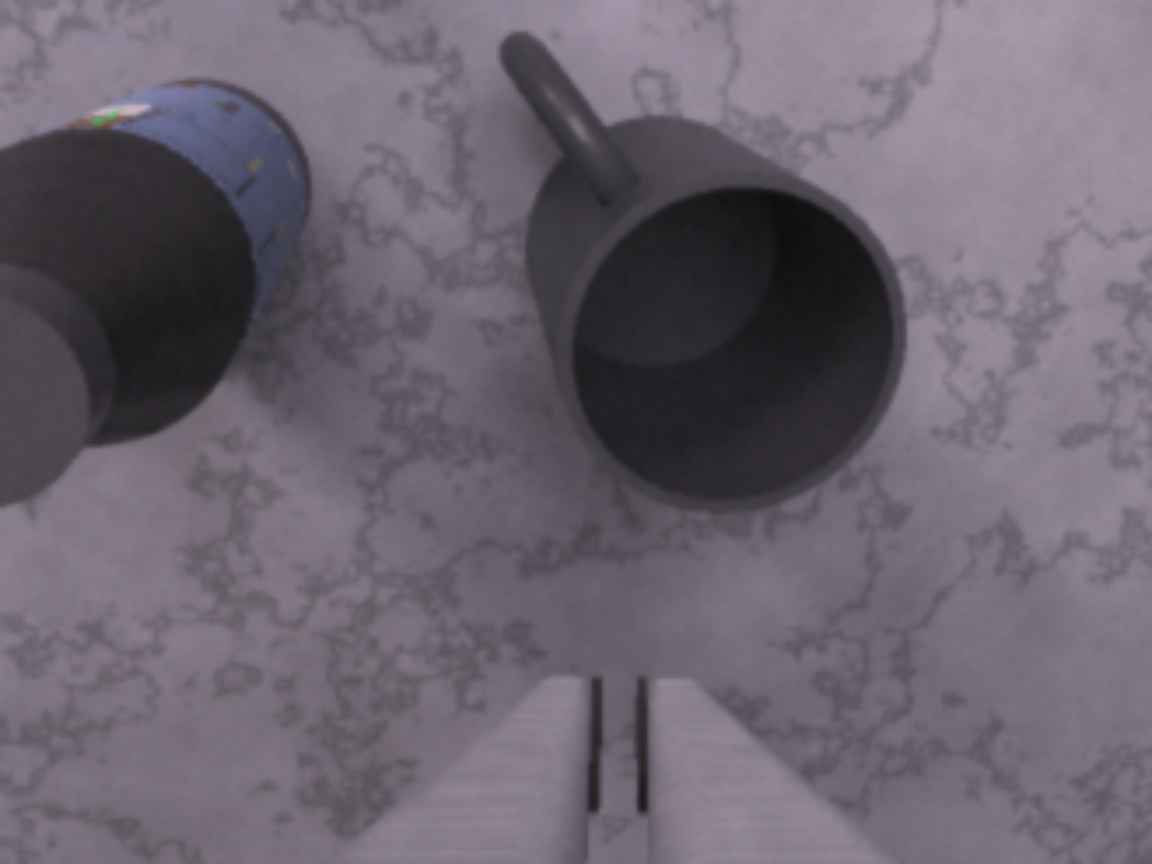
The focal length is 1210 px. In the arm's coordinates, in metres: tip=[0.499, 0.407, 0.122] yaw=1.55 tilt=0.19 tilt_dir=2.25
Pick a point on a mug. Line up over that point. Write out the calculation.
Mug: pixel (702, 306)
Going straight down, the gripper lands at: (522, 301)
Error right in the image ≈ 0.049 m
Error up in the image ≈ -0.002 m
Image right, in the arm's axes = (cos(yaw), sin(yaw)) = (cos(1.55), sin(1.55)) = (0.021, 1.000)
Image up, in the arm's axes = (-sin(yaw), cos(yaw)) = (-1.000, 0.021)
Move = error right × image right + error up × image up = 0.049 × (0.021, 1.000) + (-0.002) × (-1.000, 0.021) = (0.003, 0.049) m
Target = tip + move = (0.499, 0.407) + (0.003, 0.049) = (0.502, 0.456) m
Distance to move = √(0.003² + 0.049²) = 0.049 m
Lined up to begin with (within 0.02 m)? 0.049 ≥ 0.02, so no
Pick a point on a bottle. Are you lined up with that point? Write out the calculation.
Bottle: pixel (89, 274)
Going straight down, the gripper lands at: (522, 301)
Error right in the image ≈ -0.071 m
Error up in the image ≈ 0.044 m
Image right, in the arm's axes = (cos(yaw), sin(yaw)) = (cos(1.55), sin(1.55)) = (0.021, 1.000)
Image up, in the arm's axes = (-sin(yaw), cos(yaw)) = (-1.000, 0.021)
Move = error right × image right + error up × image up = -0.071 × (0.021, 1.000) + 0.044 × (-1.000, 0.021) = (-0.045, -0.070) m
Target = tip + move = (0.499, 0.407) + (-0.045, -0.070) = (0.454, 0.337) m
Distance to move = √((-0.045)² + (-0.070)²) = 0.083 m
Lined up (within 0.02 m)? 0.083 ≥ 0.02, so no
